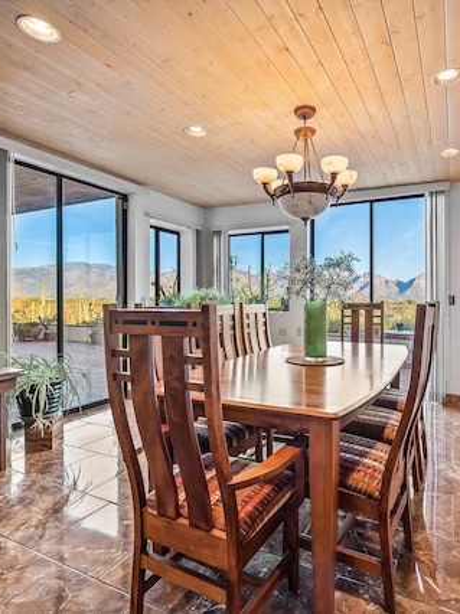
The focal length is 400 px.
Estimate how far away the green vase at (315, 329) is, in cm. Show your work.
Endpoints: (315, 300), (315, 359)
Real size ≈ 35.1 cm
Size in the image = 359 − 300 = 59 px
Distance from the camera = focal length × real size / size in the image = 400 × 35.1 / 59 = 238.0 cm
